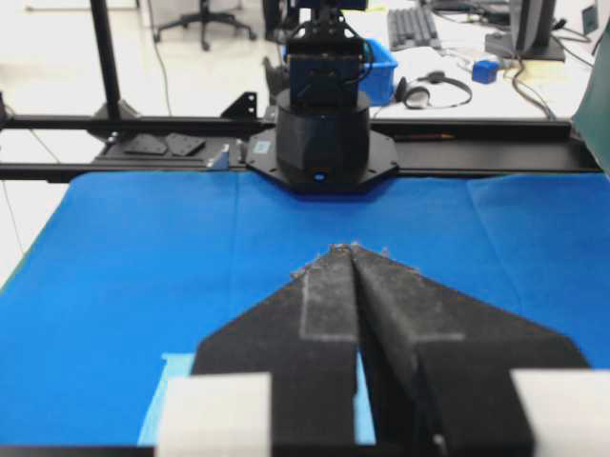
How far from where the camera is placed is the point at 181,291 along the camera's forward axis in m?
0.481

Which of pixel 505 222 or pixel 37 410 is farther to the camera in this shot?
pixel 505 222

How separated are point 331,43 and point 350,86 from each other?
0.044m

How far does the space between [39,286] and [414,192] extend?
35.4 cm

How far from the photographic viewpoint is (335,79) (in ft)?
1.900

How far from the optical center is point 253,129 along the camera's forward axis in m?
0.737

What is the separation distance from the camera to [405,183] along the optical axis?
2.074ft

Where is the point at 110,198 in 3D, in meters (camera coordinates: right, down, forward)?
(-0.186, -0.037, 0.603)

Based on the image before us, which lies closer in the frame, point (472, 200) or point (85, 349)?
point (85, 349)

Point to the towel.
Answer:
[157,409]

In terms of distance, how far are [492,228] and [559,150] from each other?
0.207 meters

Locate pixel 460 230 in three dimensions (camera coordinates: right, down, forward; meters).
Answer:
(0.144, -0.005, 0.560)

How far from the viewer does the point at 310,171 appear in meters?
0.621

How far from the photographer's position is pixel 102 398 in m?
0.390

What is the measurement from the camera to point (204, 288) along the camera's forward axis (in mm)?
484

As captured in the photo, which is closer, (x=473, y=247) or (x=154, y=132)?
(x=473, y=247)

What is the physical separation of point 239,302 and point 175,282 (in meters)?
0.058

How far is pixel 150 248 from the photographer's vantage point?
531 millimetres
